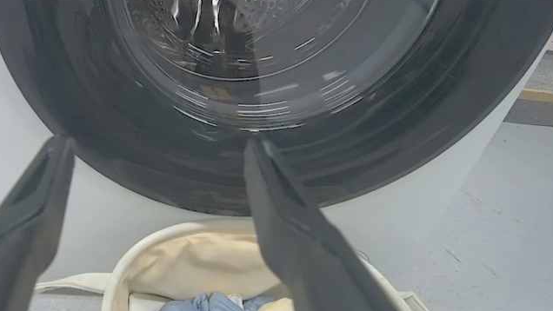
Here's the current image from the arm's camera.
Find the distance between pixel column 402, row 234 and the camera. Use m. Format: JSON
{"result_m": 0.628}
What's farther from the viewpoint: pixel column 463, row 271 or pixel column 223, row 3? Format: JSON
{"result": "pixel column 463, row 271"}
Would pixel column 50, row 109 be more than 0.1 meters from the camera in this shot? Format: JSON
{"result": true}
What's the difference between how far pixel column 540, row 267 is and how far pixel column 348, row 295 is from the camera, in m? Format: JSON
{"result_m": 0.860}
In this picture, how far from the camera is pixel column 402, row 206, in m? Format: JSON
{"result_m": 0.593}
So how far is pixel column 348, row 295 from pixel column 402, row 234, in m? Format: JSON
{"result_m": 0.581}
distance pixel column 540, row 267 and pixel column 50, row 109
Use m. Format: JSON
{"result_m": 0.923}
